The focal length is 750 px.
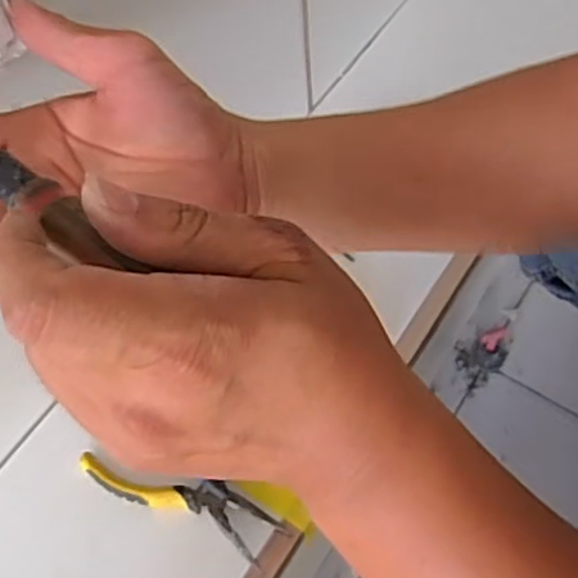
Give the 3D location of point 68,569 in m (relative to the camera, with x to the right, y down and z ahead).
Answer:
(-0.151, 0.191, 0.533)

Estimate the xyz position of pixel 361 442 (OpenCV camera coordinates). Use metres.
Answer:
(0.024, 0.049, 0.245)

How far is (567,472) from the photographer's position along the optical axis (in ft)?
2.289

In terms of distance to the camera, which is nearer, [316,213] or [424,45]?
[316,213]

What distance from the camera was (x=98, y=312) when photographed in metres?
0.200

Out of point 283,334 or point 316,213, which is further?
point 316,213

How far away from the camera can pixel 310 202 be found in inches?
13.63

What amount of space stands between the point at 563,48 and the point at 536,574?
0.673 m

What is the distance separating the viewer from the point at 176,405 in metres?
0.218

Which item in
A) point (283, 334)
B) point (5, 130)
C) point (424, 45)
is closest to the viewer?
point (283, 334)

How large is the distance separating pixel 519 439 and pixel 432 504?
515 millimetres

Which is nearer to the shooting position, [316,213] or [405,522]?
[405,522]

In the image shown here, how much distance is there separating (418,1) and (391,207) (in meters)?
0.503

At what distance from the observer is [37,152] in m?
0.330

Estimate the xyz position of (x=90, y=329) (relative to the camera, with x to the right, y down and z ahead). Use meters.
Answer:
(-0.052, 0.010, 0.200)

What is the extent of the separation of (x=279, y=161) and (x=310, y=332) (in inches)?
5.53

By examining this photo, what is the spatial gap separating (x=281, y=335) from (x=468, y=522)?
0.085 m

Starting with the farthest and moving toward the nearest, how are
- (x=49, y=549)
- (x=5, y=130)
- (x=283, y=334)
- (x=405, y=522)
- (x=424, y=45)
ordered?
1. (x=424, y=45)
2. (x=49, y=549)
3. (x=5, y=130)
4. (x=405, y=522)
5. (x=283, y=334)

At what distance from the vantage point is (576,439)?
2.383ft

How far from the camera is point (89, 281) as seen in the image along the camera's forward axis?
201 millimetres

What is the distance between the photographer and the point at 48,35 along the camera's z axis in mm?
317

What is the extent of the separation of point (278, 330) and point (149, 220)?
0.050 m

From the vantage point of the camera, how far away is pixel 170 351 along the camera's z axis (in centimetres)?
20.8
